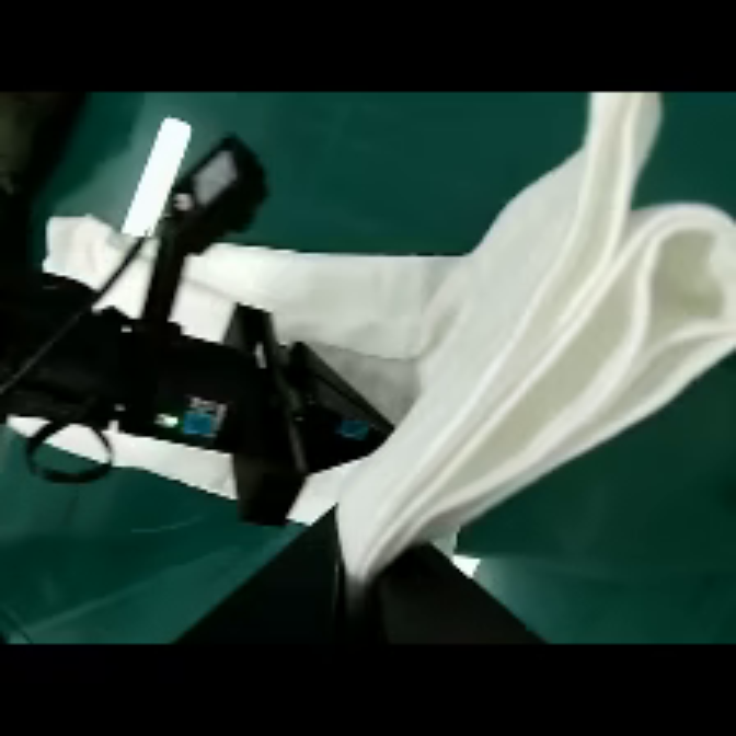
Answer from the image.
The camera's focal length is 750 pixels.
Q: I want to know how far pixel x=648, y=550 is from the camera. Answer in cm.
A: 39.9 centimetres.
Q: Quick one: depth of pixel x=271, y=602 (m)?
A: 0.117 metres.
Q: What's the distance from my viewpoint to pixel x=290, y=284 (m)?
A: 0.507 metres.
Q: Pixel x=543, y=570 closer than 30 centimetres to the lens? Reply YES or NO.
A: NO.
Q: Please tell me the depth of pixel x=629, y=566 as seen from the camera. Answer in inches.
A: 15.9 inches.
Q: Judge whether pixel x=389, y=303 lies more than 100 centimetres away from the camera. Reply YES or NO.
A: NO.
